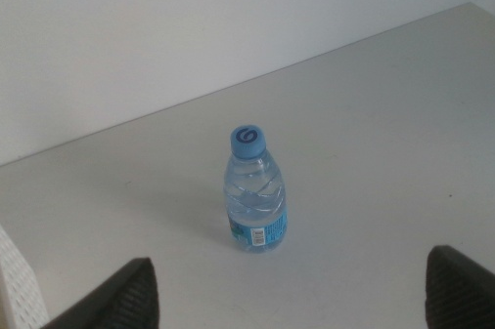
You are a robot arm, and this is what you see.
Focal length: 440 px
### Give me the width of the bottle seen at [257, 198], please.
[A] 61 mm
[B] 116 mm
A

